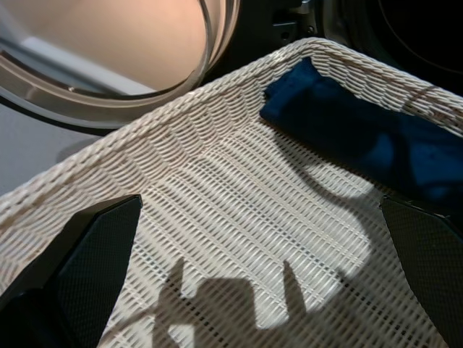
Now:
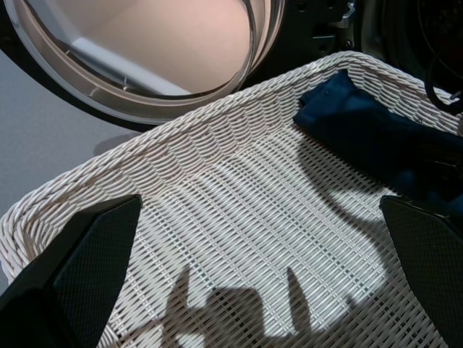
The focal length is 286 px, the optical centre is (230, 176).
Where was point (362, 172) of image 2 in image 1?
[334, 163]
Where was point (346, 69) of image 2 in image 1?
[309, 57]
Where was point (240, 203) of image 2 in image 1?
[210, 207]
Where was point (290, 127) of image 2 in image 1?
[258, 121]
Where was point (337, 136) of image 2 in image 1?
[306, 127]
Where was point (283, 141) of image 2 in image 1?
[251, 136]
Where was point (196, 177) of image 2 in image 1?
[160, 183]
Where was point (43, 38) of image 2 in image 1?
out of view
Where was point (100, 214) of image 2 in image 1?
on the gripper
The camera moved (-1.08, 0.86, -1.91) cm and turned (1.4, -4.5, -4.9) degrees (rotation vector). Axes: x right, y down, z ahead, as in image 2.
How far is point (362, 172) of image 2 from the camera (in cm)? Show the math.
Match in image 1: (334, 163)
Lens distortion: small
Without the rotation = (334, 163) rotated by (-1.4, 4.5, 4.9) degrees = (361, 180)
Parallax in y = 180 - 172 = 8 px, too small to triangulate
Depth: about 33.0 cm
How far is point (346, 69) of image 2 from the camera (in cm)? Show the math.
Match in image 1: (309, 57)
Lens distortion: small
Without the rotation = (309, 57) rotated by (-1.4, 4.5, 4.9) degrees = (343, 70)
Parallax in x = 343 - 346 = -3 px, too small to triangulate
Depth: about 36.9 cm
